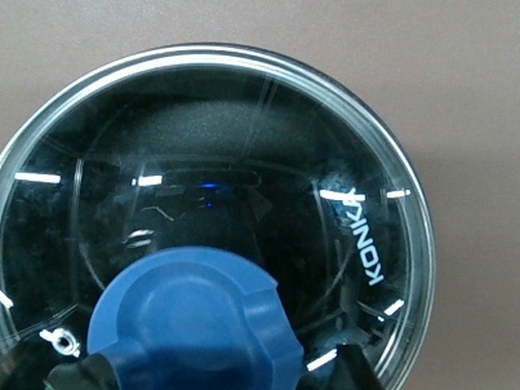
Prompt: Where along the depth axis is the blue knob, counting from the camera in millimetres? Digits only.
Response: 142

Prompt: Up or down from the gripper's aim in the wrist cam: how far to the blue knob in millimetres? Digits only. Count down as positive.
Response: -12

